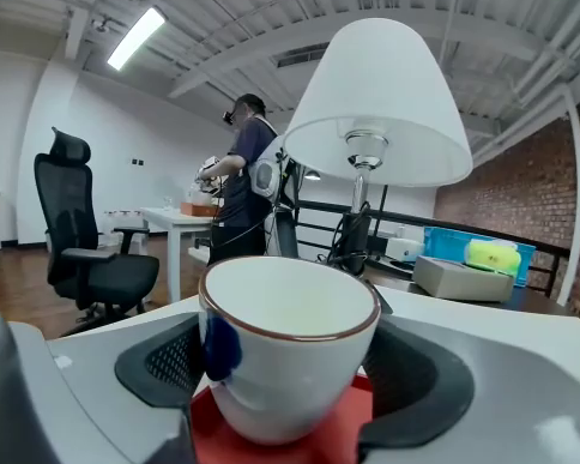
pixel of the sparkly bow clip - Sparkly bow clip not found
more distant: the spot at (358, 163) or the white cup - The spot at (358, 163)
